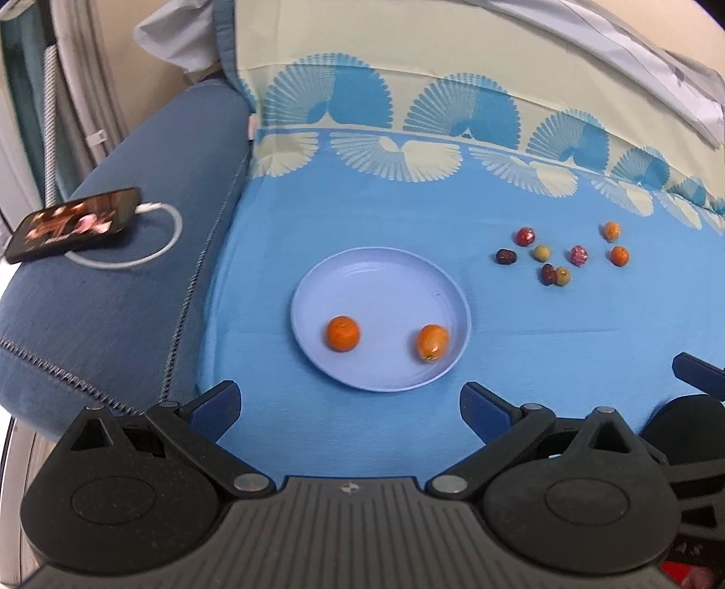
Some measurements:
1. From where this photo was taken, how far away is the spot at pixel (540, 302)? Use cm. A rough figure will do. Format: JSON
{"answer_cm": 42}
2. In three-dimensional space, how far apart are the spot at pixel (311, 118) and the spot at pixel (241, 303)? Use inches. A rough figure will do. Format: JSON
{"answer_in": 17}
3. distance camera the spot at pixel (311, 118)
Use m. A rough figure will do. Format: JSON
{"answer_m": 0.61}
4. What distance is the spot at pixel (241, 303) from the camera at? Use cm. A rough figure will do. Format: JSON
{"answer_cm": 39}
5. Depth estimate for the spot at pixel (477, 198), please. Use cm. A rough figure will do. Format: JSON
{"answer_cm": 56}
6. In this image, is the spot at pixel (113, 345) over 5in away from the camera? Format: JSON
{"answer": true}
